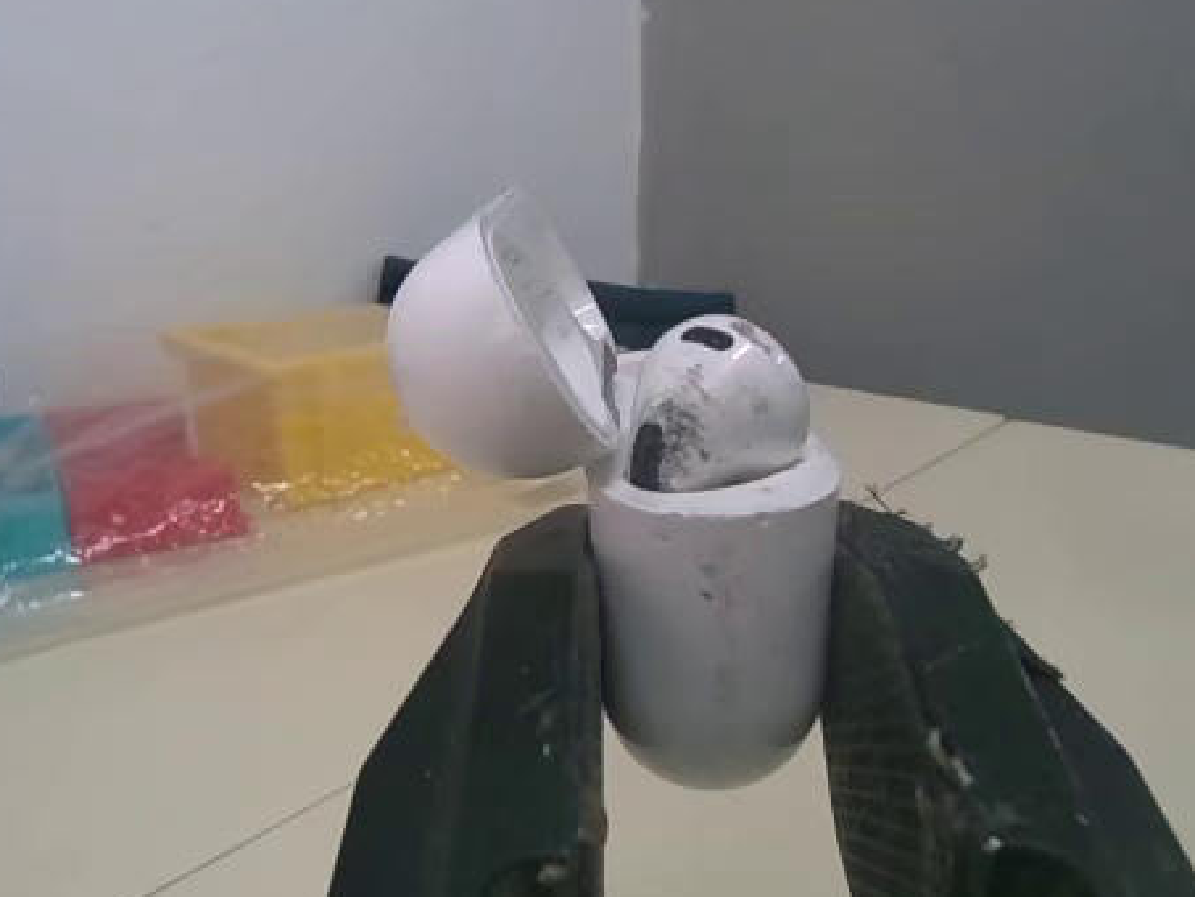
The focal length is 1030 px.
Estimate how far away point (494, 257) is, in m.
0.076
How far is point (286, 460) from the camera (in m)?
0.502
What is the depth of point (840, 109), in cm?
83.5
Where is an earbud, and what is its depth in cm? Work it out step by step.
Location: (721, 394)
Endpoints: (634, 403), (808, 403)
Apparent span = 808 - 634 = 174 px
True span ≈ 1.4 cm
Distance = focal length · true span / apparent span = 1030 · 1.4 / 174 = 8.3 cm
